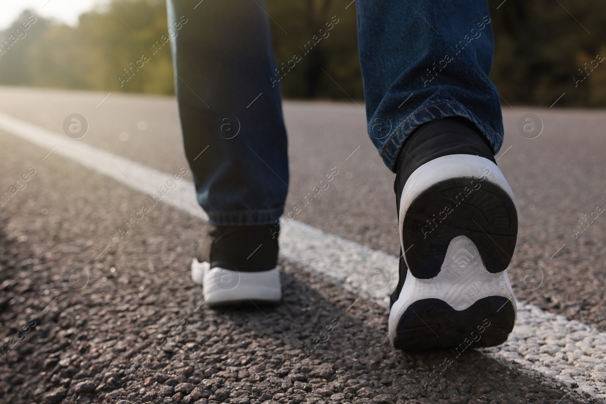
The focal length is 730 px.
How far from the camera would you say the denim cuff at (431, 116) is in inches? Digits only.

26.3

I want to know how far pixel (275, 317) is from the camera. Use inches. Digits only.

31.8

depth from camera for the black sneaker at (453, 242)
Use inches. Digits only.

25.5

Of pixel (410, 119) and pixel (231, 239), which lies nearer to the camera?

pixel (410, 119)

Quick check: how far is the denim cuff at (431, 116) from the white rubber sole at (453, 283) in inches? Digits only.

6.0

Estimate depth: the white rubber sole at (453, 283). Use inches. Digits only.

25.8

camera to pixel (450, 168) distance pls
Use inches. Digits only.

24.8

